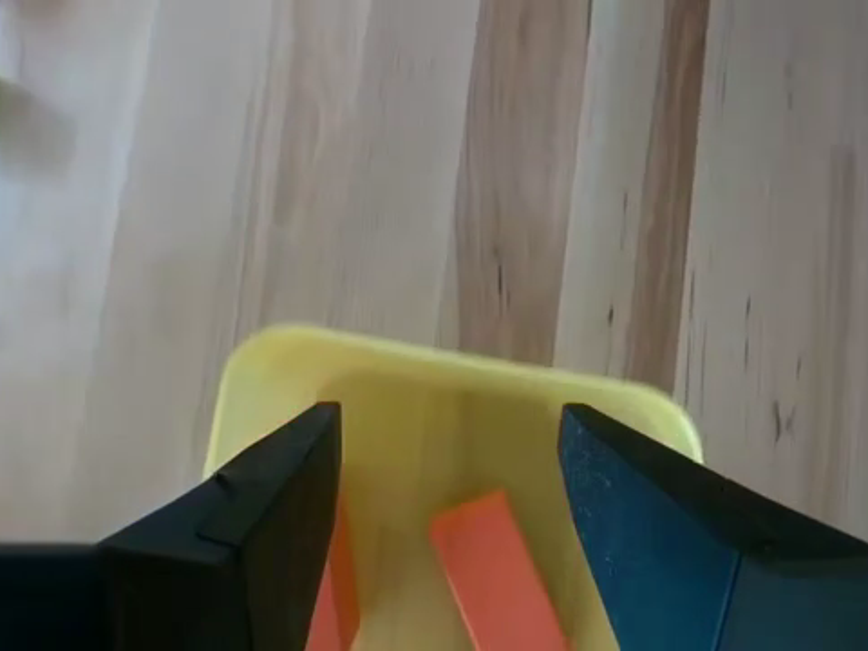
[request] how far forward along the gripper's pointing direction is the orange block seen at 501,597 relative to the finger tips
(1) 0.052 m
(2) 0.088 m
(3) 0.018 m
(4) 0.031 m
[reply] 1
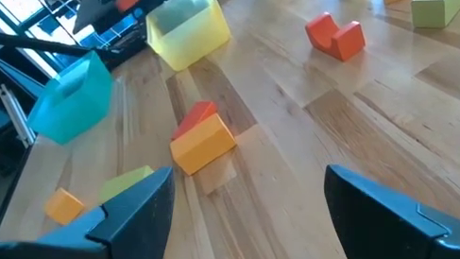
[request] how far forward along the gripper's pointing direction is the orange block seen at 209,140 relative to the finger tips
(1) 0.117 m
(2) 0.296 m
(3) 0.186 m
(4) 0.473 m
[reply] 3
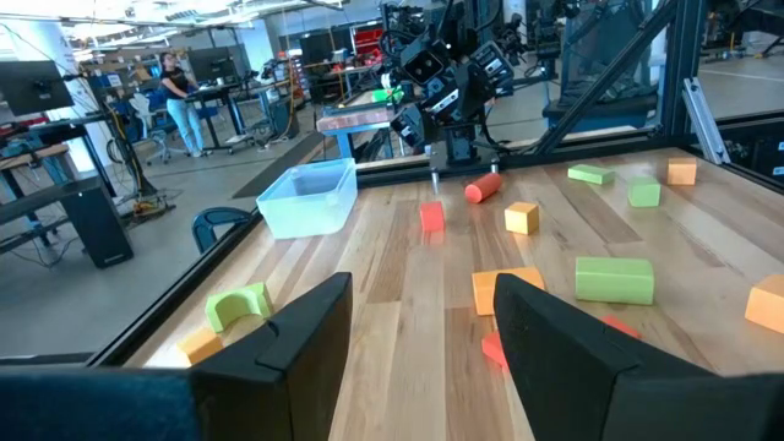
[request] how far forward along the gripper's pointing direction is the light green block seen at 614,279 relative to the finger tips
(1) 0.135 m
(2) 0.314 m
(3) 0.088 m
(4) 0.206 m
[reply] 4
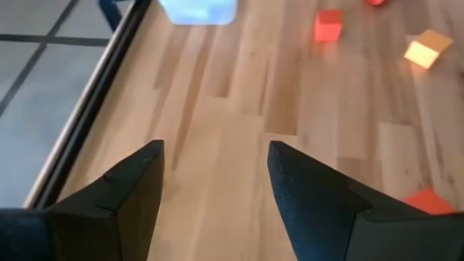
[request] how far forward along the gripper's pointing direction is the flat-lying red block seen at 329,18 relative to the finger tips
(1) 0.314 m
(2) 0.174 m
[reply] 1
